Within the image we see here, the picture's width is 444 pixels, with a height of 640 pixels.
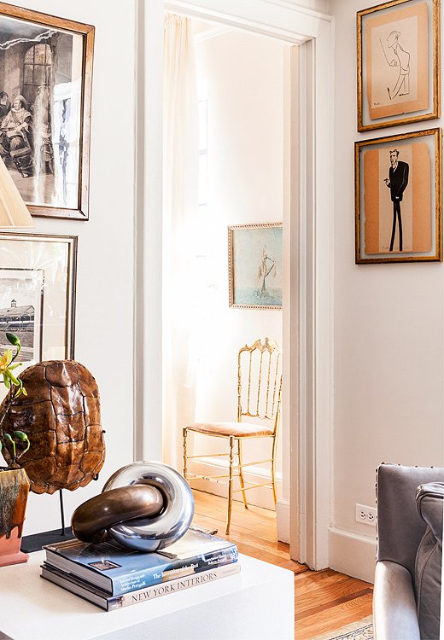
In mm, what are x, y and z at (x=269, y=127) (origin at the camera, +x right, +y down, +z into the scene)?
(281, -1141, 4480)

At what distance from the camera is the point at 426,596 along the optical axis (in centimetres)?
169

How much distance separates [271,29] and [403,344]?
1.47 metres

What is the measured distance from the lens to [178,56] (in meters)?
4.79

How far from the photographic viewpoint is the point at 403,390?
319 cm

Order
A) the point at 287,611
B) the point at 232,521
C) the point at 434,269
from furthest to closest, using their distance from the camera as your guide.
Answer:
the point at 232,521 → the point at 434,269 → the point at 287,611

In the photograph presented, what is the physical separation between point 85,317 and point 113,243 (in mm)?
287

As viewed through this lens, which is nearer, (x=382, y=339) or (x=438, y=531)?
(x=438, y=531)

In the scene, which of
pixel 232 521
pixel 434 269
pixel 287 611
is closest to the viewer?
pixel 287 611

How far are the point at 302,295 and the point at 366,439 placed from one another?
0.70m

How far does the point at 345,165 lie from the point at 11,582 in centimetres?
249

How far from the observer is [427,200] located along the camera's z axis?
10.1ft

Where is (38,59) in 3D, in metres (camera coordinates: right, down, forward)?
(-0.60, -0.86, 2.49)

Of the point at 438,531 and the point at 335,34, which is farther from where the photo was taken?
the point at 335,34

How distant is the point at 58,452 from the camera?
165 cm

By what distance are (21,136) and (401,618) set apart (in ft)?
5.96

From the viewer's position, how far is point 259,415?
4465 millimetres

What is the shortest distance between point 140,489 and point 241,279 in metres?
3.27

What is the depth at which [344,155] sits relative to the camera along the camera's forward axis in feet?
11.2

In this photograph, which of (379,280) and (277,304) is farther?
(277,304)

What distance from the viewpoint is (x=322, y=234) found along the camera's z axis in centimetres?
344

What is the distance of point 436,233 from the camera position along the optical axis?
120 inches

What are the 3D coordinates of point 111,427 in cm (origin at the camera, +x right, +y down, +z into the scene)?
(-39, 38, 269)
